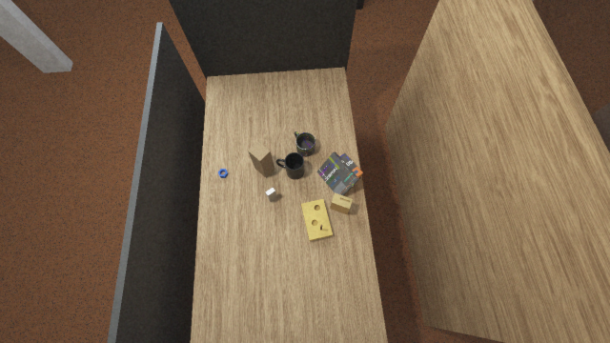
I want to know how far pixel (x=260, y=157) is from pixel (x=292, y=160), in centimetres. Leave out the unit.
16.6
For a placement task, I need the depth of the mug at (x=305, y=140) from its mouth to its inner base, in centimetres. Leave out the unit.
5.8
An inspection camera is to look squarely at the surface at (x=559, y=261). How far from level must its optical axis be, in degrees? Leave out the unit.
0
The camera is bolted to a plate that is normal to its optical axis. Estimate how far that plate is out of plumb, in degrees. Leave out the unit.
67
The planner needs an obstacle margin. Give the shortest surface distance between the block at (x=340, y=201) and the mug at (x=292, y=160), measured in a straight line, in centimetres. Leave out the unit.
14.8
